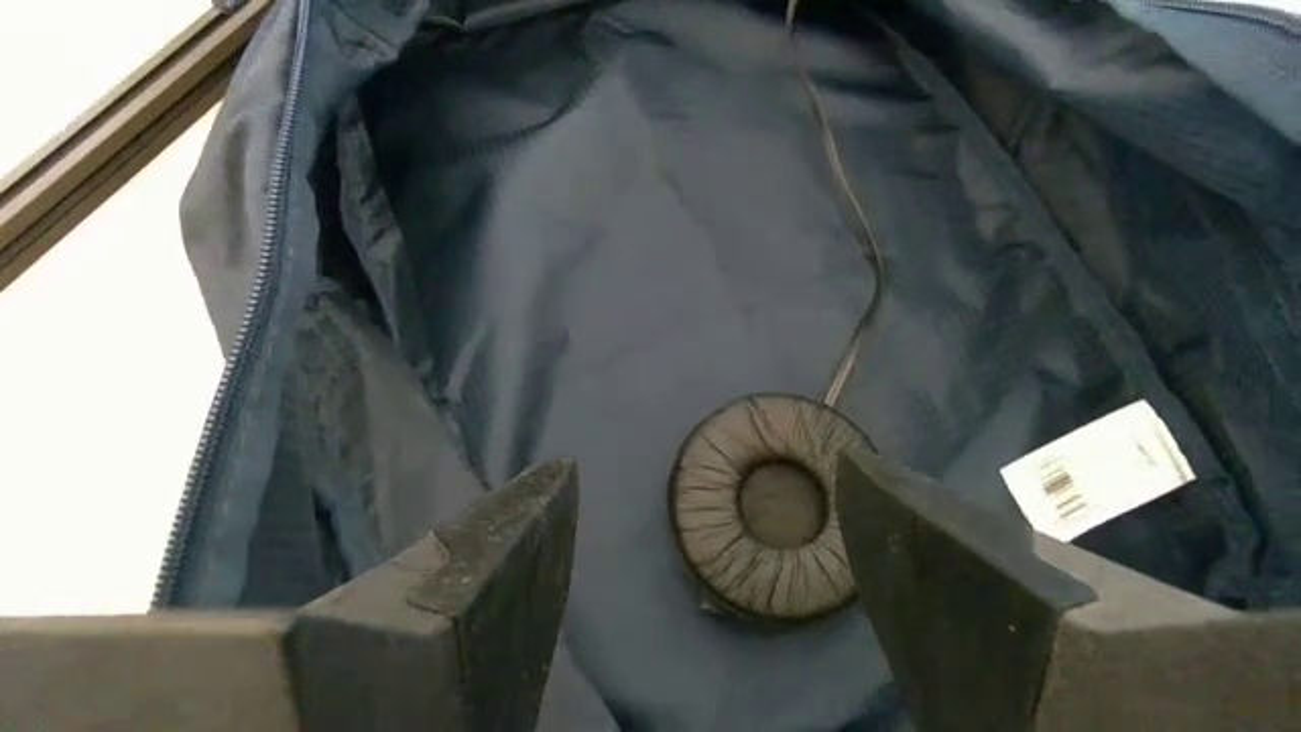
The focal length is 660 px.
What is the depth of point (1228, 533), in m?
0.225
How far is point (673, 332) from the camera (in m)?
0.254
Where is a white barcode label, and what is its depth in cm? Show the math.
Pixel: (1098, 468)
Edges: (1075, 429), (1117, 515)
Size in the image = sqrt((1117 - 1075)^2 + (515 - 429)^2) = 96 px
True size ≈ 3.2 cm
Distance from the camera = focal length * true size / size in the image = 660 * 3.2 / 96 = 22.0 cm
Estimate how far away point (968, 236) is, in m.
0.266
